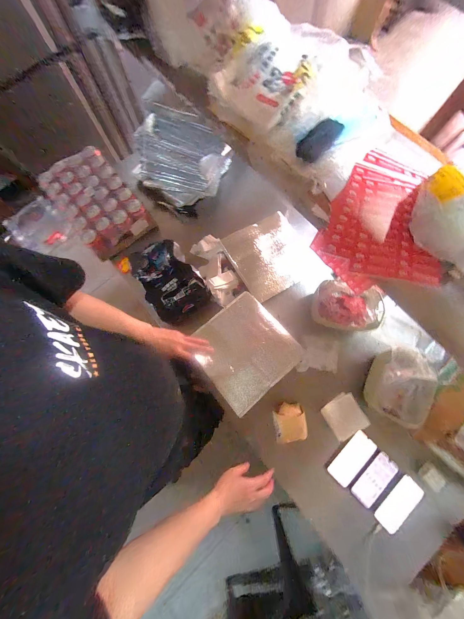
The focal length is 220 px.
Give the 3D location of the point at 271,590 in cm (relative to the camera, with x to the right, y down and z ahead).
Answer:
(18.7, 131.5, 104.1)

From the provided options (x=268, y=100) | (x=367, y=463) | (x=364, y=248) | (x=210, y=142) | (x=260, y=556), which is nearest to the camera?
(x=364, y=248)

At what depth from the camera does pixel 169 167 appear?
0.849m

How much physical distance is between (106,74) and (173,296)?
71.3 centimetres

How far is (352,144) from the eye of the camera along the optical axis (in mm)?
464

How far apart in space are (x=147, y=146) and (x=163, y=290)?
0.567 metres

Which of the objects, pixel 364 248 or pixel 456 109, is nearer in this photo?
pixel 364 248

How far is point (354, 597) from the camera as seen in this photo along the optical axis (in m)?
0.672

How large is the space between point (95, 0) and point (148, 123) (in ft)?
0.959

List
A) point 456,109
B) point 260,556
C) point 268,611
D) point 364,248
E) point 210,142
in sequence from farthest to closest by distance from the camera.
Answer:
1. point 456,109
2. point 260,556
3. point 268,611
4. point 210,142
5. point 364,248

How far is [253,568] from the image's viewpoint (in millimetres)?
1160

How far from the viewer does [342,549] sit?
0.799 meters

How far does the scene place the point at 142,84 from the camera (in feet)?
2.191

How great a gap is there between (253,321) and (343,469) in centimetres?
52.7

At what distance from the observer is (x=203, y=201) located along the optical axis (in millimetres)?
910

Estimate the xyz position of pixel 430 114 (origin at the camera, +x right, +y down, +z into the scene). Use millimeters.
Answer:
(1389, -1369, 1555)

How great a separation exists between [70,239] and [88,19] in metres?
0.555

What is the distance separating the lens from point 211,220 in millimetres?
941

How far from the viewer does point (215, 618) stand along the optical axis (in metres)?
1.113

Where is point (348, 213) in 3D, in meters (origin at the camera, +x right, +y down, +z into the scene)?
(0.227, -0.187, 0.431)

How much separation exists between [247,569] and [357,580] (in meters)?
0.790

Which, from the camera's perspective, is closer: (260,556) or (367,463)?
(367,463)
